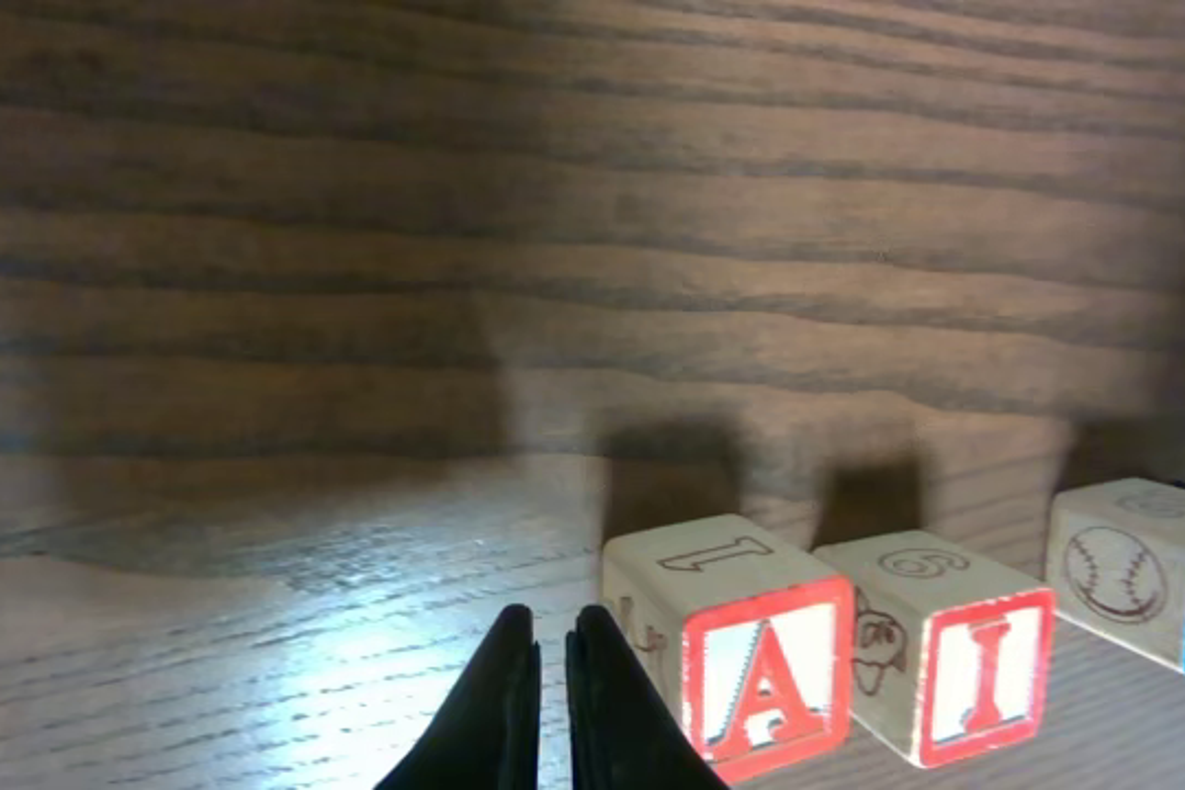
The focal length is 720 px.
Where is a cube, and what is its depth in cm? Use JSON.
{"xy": [1144, 571], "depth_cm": 14.5}
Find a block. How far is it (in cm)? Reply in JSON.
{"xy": [729, 604], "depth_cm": 10.1}
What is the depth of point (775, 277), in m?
0.129
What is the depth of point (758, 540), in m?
0.121
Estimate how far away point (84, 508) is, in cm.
9.8
